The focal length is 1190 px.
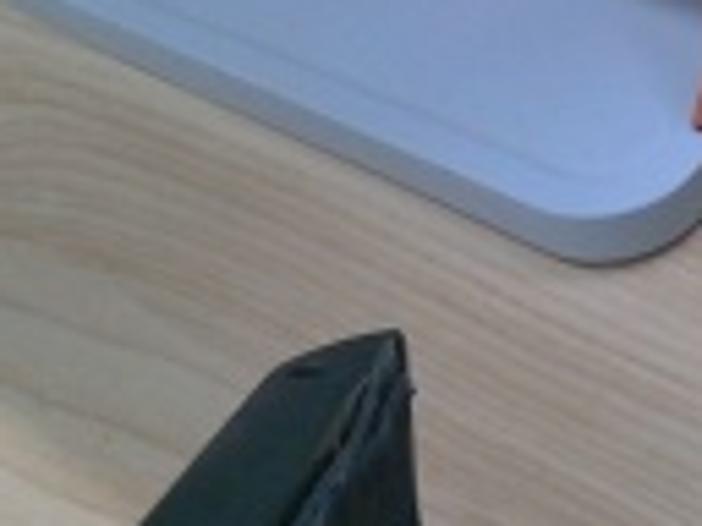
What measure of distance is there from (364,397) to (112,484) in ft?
0.461

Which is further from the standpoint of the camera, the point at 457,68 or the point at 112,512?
the point at 457,68

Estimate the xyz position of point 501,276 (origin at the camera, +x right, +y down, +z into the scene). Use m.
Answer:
(0.029, 0.003, 0.228)

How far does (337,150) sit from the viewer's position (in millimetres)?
260

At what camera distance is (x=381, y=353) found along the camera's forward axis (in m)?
0.100

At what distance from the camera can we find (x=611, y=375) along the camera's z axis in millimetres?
205

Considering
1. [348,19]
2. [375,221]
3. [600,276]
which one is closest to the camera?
[600,276]

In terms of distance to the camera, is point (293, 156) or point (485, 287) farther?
point (293, 156)

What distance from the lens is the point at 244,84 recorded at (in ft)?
0.894

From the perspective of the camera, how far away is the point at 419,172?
24.3 cm

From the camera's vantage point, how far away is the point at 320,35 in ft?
0.898

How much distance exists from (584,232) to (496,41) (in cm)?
5.7

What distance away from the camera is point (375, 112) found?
0.251m

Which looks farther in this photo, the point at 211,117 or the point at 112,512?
the point at 211,117

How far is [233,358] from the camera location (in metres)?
0.235

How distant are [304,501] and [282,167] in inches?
7.47

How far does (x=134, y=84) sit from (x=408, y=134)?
0.272 ft

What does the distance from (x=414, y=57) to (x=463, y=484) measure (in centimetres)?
10.0

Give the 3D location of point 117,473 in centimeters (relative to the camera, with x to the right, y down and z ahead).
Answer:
(-3.9, 3.8, 22.6)

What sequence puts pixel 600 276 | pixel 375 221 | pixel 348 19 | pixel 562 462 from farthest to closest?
pixel 348 19 → pixel 375 221 → pixel 600 276 → pixel 562 462

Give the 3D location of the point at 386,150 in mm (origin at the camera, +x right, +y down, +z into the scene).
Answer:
(8, -22, 246)

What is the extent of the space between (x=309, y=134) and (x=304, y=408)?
17.7 centimetres

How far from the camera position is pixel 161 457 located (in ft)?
0.738
